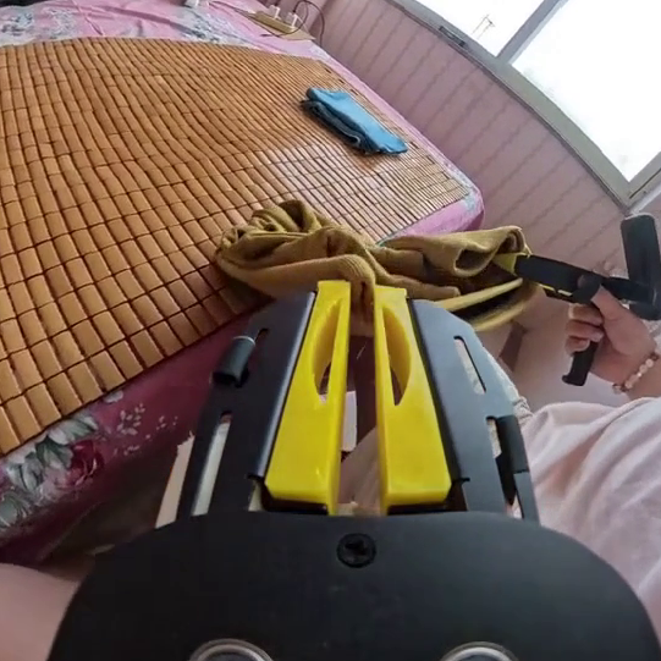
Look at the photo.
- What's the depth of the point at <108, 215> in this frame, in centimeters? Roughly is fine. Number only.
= 38
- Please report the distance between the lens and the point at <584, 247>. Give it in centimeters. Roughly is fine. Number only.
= 141
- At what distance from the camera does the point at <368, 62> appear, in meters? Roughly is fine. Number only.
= 1.61
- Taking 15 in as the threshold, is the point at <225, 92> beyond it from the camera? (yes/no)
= Yes.
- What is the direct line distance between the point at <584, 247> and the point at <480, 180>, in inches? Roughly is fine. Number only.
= 26
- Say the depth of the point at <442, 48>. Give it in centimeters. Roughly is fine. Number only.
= 135
